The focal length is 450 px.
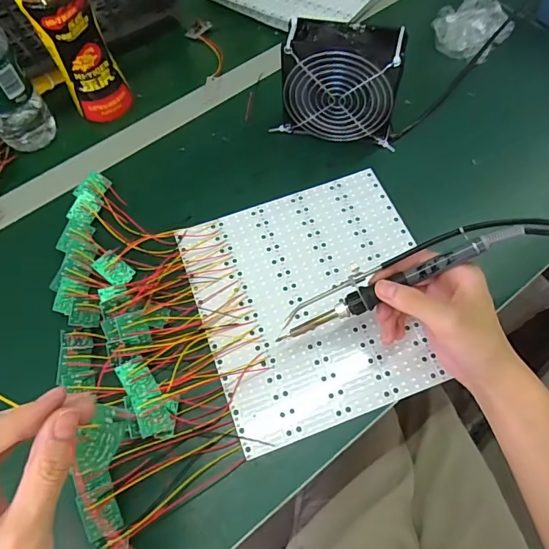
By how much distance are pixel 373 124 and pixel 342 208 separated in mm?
101

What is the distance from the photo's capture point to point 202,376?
1.310 feet

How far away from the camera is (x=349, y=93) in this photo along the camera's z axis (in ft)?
1.523

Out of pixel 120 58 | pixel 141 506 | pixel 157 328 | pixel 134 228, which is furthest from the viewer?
pixel 120 58

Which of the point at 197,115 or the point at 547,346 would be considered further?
the point at 547,346

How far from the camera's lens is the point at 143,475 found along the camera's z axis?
366 mm

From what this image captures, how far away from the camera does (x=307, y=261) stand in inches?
17.91

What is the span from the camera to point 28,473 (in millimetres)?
215

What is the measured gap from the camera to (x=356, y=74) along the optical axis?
44.5 cm

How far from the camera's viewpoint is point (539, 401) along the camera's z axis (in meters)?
0.341

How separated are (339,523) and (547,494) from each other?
0.226 meters

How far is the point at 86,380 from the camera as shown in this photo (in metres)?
0.397

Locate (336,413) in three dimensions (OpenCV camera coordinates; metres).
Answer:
(0.053, 0.120, 0.385)

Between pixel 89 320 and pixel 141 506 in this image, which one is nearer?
pixel 141 506

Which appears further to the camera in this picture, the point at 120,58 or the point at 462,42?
the point at 120,58

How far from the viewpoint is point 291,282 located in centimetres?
44.5

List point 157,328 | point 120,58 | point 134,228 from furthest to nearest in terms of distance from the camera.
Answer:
1. point 120,58
2. point 134,228
3. point 157,328

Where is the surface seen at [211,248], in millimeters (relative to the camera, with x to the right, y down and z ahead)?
(-66, -27, 468)

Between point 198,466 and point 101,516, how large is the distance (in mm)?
80

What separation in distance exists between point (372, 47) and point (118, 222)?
0.310 meters

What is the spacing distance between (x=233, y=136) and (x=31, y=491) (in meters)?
0.430

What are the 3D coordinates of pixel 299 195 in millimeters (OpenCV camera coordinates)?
(28, -87, 492)

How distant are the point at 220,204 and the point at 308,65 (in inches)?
6.74
